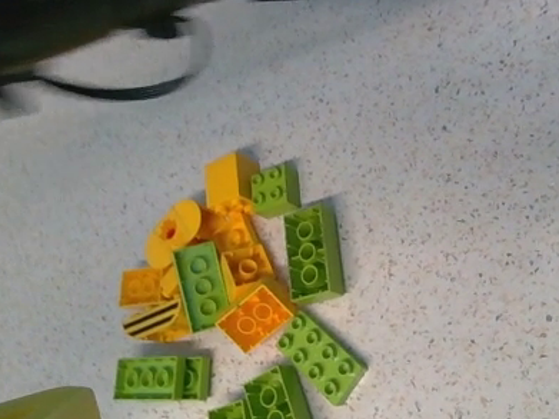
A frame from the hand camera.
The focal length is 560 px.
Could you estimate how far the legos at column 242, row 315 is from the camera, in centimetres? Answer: about 39.9 cm
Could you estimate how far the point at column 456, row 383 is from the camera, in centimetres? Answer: about 32.5 cm
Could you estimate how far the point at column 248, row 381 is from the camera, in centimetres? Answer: about 41.3 cm
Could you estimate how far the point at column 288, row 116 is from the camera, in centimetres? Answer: about 46.4 cm
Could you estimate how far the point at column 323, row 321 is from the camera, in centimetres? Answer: about 39.1 cm
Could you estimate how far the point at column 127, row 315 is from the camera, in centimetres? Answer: about 50.6 cm
